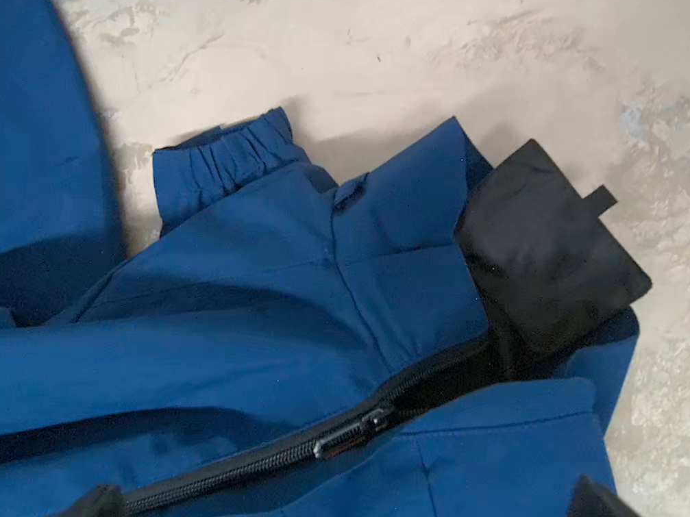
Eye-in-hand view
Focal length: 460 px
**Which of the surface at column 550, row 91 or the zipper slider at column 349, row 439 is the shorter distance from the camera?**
The zipper slider at column 349, row 439 sits closer.

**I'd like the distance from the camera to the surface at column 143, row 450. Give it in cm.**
It's roughly 23.1 cm from the lens.

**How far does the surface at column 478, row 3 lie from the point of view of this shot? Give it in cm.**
About 34.7 cm from the camera.

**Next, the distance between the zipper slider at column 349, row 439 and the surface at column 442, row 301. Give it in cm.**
The distance is about 8.1 cm.

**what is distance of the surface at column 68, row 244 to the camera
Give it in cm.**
Approximately 35.3 cm.

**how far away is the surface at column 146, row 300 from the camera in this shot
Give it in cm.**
It's roughly 28.1 cm from the lens.

